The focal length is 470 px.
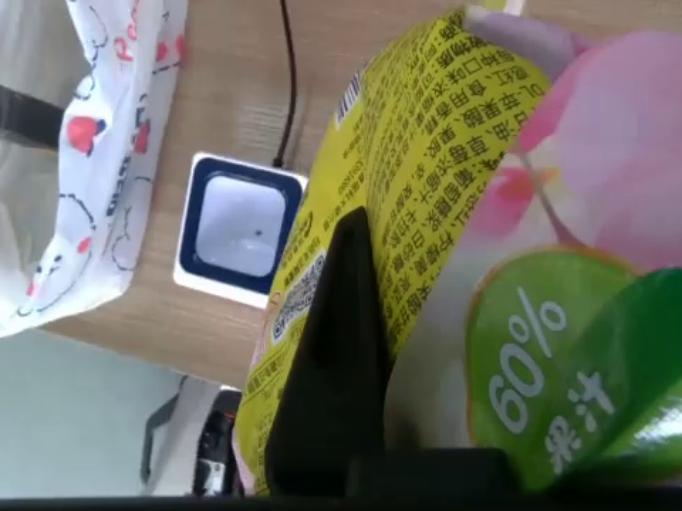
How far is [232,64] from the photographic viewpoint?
417 mm

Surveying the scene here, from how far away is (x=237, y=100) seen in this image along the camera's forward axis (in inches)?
16.32

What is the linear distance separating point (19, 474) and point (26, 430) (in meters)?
0.12

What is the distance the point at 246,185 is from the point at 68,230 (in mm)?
130

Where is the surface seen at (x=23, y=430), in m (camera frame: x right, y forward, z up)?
(-0.842, 1.235, -0.466)

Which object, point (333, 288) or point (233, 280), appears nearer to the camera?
point (333, 288)

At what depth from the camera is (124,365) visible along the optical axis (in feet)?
3.94

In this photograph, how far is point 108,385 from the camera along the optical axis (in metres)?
1.20

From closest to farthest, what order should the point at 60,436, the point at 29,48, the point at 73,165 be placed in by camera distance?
the point at 73,165 < the point at 29,48 < the point at 60,436

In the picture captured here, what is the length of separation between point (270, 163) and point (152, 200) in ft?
0.38

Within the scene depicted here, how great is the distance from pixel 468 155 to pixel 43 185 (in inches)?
17.97

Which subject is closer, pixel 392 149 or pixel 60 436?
pixel 392 149

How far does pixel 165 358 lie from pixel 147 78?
0.24 m

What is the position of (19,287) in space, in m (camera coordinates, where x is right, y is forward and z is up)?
(-0.277, 0.402, -0.028)

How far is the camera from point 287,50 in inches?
16.13

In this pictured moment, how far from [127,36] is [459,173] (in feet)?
1.13

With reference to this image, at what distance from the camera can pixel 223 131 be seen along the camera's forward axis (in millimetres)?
415

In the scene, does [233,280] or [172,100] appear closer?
[233,280]

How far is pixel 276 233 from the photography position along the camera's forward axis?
345mm

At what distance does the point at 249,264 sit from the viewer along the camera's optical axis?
34.9 cm

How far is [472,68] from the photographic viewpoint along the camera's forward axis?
0.327ft

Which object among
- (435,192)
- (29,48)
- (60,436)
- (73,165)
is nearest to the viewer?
(435,192)

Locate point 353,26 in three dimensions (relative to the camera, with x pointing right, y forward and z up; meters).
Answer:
(0.011, 0.400, 0.199)
